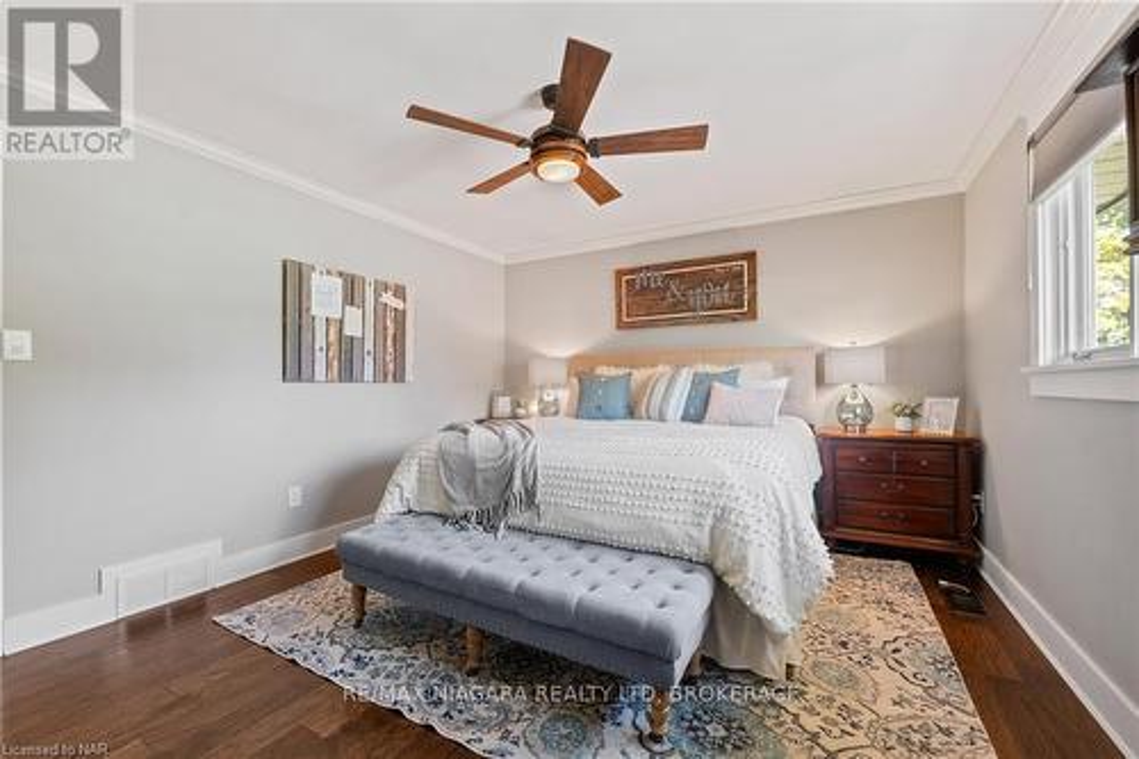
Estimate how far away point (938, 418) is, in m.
3.090
